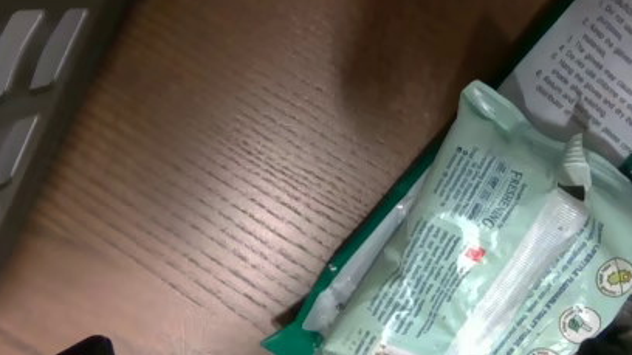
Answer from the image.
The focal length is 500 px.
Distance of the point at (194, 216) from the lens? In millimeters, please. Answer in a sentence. The distance between the lens and the point at (194, 216) is 214 mm.
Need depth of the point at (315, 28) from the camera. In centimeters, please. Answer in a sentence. In camera coordinates, the point at (315, 28) has a depth of 18.6 cm.
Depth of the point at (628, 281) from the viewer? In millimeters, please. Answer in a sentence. The range from the camera to the point at (628, 281) is 152 mm.
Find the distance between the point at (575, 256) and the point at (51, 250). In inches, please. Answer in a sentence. Measured in 3D, the distance from the point at (575, 256) to the point at (51, 250) is 8.4 in.
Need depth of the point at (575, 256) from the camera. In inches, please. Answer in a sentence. In camera coordinates, the point at (575, 256) has a depth of 6.0 in.
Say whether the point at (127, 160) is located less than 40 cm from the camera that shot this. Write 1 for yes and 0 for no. 1
